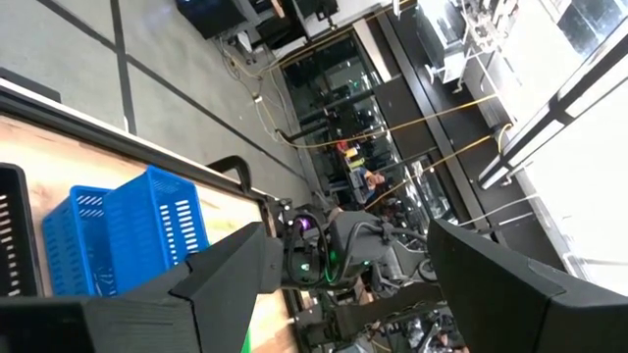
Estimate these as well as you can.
To line up with the blue basket at pixel (155, 226), the gripper must shift left.
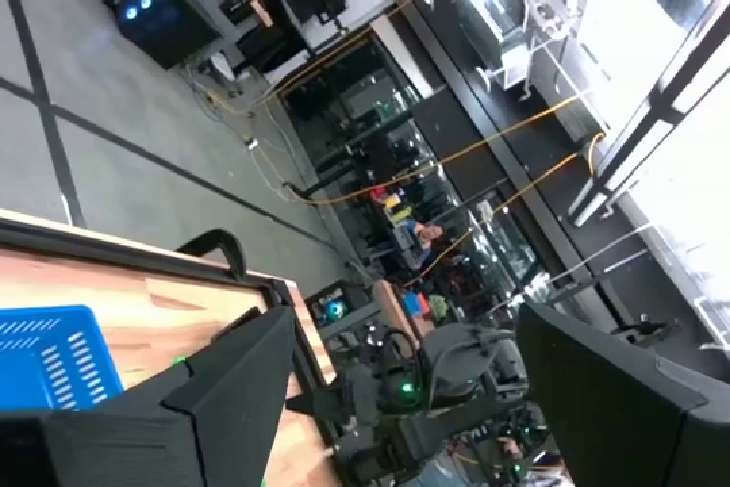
To line up with the blue basket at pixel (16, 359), the gripper must shift left.
